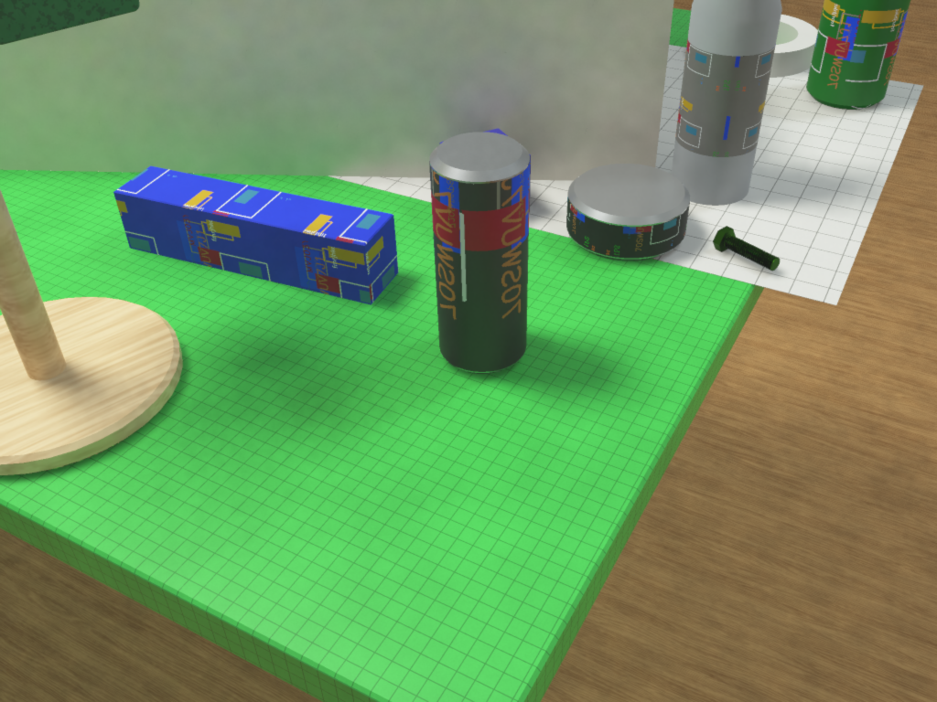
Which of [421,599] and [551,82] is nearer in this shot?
[421,599]

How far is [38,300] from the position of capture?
516 mm

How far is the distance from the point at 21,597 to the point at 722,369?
4.607 feet

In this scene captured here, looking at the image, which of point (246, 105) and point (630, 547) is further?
point (630, 547)

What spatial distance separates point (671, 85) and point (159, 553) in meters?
0.645

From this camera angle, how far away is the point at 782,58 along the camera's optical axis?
87.5 cm

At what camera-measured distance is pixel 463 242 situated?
1.626 ft

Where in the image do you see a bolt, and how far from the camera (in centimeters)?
(744, 249), 63.6 centimeters

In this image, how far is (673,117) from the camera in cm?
82.4

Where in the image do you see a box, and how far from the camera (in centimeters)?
(261, 233), 61.3 centimeters

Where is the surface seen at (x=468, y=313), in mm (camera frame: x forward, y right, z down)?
(524, 0, -21)

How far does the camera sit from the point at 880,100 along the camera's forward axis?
2.707ft

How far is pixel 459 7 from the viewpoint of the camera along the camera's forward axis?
66.1 cm

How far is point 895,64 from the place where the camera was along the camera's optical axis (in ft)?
10.642

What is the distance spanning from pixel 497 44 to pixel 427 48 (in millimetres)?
51

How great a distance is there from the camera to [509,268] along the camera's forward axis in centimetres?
50.9

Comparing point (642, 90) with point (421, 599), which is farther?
point (642, 90)

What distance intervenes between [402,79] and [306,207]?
0.143 metres

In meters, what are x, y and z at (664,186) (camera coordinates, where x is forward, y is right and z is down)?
(0.655, 0.138, -0.115)
